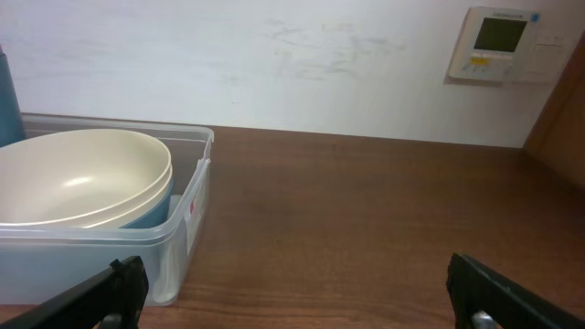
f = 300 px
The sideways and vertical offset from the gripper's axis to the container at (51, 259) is 17.3 centimeters to the left and 8.0 centimeters down.
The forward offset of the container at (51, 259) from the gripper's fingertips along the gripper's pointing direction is 9.2 centimeters.
